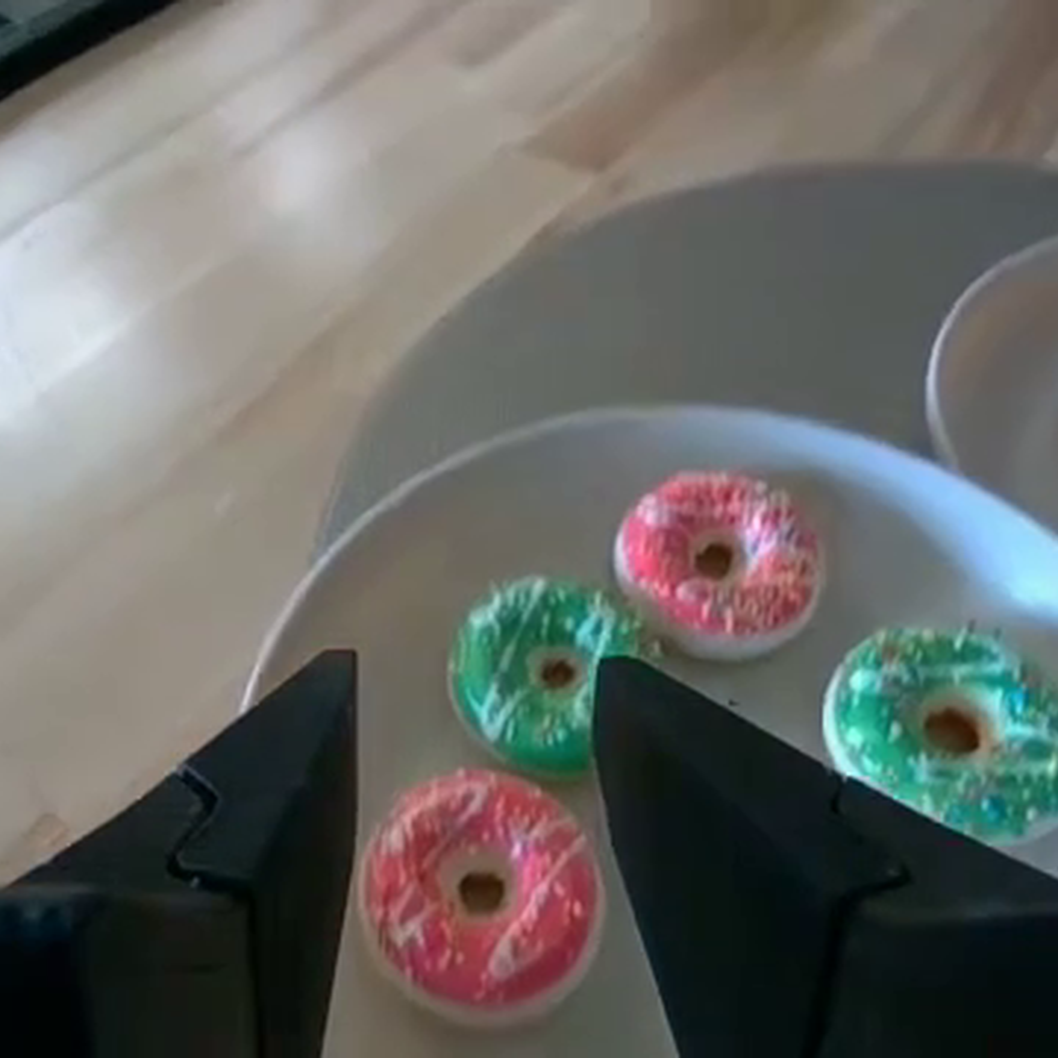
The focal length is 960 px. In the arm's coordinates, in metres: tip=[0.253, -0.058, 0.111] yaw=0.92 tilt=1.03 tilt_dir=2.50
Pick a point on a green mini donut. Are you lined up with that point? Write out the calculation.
Green mini donut: pixel (950, 730)
Going straight down, the gripper lands at: (474, 956)
Offset right in the image ≈ 0.109 m
Offset up in the image ≈ 0.047 m
Image right, in the arm's axes = (cos(yaw), sin(yaw)) = (cos(0.92), sin(0.92)) = (0.606, 0.796)
Image up, in the arm's axes = (-sin(yaw), cos(yaw)) = (-0.796, 0.606)
Move = offset right × image right + offset up × image up = 0.109 × (0.606, 0.796) + 0.047 × (-0.796, 0.606) = (0.029, 0.115) m
Target = tip + move = (0.253, -0.058) + (0.029, 0.115) = (0.282, 0.057) m
Length of the move = √(0.029² + 0.115²) = 0.119 m
Lined up (within 0.02 m)? 0.119 ≥ 0.02, so no
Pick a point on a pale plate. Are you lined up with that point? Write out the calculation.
Pale plate: pixel (944, 559)
Going straight down, the gripper lands at: (474, 956)
Offset right in the image ≈ 0.120 m
Offset up in the image ≈ 0.090 m
Image right, in the arm's axes = (cos(yaw), sin(yaw)) = (cos(0.92), sin(0.92)) = (0.606, 0.796)
Image up, in the arm's axes = (-sin(yaw), cos(yaw)) = (-0.796, 0.606)
Move = offset right × image right + offset up × image up = 0.120 × (0.606, 0.796) + 0.090 × (-0.796, 0.606) = (0.001, 0.150) m
Target = tip + move = (0.253, -0.058) + (0.001, 0.150) = (0.254, 0.092) m
Length of the move = √(0.001² + 0.150²) = 0.150 m
Lined up (within 0.02 m)? 0.150 ≥ 0.02, so no
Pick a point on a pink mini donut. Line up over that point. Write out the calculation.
Pink mini donut: pixel (715, 542)
Going straight down, the gripper lands at: (474, 956)
Offset right in the image ≈ 0.065 m
Offset up in the image ≈ 0.099 m
Image right, in the arm's axes = (cos(yaw), sin(yaw)) = (cos(0.92), sin(0.92)) = (0.606, 0.796)
Image up, in the arm's axes = (-sin(yaw), cos(yaw)) = (-0.796, 0.606)
Move = offset right × image right + offset up × image up = 0.065 × (0.606, 0.796) + 0.099 × (-0.796, 0.606) = (-0.039, 0.112) m
Target = tip + move = (0.253, -0.058) + (-0.039, 0.112) = (0.214, 0.054) m
Length of the move = √((-0.039)² + 0.112²) = 0.119 m
Lined up before moving (within 0.02 m)? 0.119 ≥ 0.02, so no
